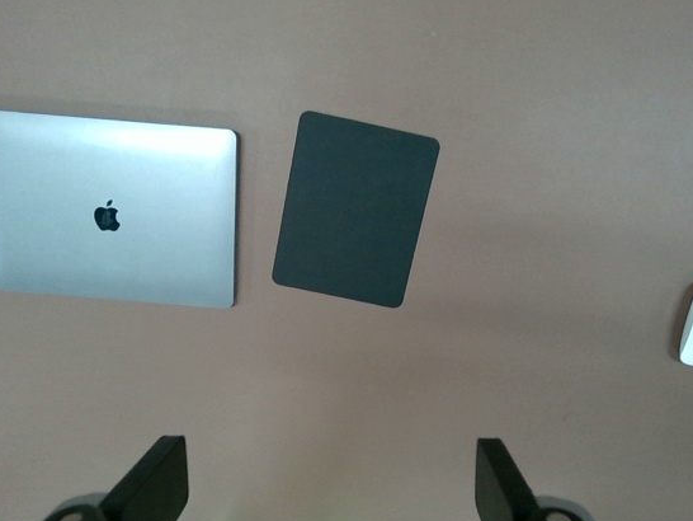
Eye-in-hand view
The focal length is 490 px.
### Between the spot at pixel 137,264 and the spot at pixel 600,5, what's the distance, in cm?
Roughly 60.5 cm

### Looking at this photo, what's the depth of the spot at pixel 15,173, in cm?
Roughly 58.0 cm

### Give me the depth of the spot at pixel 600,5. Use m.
Roughly 0.536 m

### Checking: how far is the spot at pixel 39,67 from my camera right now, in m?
Roughly 0.561 m

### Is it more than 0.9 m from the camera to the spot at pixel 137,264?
No

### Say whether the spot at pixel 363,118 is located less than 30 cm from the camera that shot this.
No

